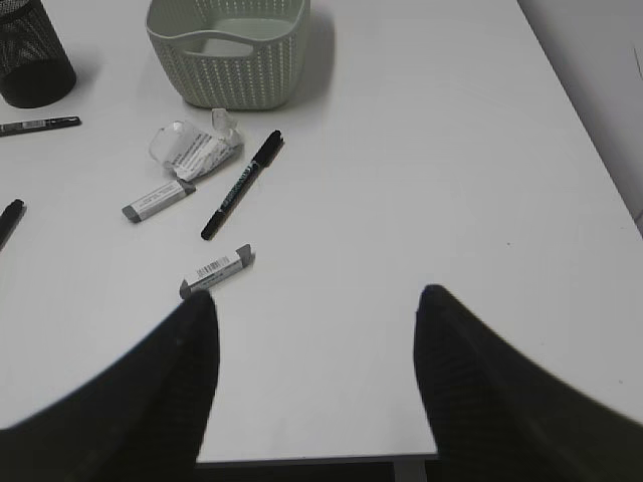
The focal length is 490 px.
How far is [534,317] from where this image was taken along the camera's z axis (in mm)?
371

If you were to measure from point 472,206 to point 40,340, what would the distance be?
0.361 meters

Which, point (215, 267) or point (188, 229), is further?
point (188, 229)

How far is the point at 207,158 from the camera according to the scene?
45.4 centimetres

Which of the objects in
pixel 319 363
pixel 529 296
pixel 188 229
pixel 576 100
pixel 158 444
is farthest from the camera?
pixel 576 100

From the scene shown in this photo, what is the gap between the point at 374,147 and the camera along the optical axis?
48.3cm

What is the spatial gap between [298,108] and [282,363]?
27.7 centimetres

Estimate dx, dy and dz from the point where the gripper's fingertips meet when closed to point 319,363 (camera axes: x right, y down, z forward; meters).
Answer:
(-0.001, 0.075, 0.230)

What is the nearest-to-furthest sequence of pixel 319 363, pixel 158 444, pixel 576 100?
pixel 158 444 → pixel 319 363 → pixel 576 100

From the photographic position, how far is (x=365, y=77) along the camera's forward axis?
55.1cm

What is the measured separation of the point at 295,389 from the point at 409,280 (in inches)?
4.79

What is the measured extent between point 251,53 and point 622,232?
35.6 centimetres

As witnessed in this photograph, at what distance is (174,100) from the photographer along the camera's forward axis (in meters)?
0.529

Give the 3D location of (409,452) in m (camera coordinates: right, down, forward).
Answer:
(0.054, 0.146, 0.316)

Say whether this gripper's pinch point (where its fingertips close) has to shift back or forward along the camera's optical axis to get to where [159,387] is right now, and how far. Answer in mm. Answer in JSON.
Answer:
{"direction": "back", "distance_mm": 41}

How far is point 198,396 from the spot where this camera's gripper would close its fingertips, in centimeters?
3.2

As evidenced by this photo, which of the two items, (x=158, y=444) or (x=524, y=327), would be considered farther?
(x=524, y=327)

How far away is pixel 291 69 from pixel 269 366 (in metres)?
0.286

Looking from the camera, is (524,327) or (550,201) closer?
(524,327)

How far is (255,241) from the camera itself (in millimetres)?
416

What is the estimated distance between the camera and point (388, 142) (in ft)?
1.601

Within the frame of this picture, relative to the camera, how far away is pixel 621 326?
0.366 meters

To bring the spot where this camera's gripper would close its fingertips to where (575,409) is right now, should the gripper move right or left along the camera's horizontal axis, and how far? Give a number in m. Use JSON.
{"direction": "right", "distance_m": 0.037}

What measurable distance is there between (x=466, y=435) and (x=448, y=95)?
0.487 m

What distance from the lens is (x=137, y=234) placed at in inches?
16.62

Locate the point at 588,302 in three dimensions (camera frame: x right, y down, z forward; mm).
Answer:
(201, 61, 378)

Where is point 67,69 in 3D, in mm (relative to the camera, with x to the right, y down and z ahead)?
(-273, -163, 531)
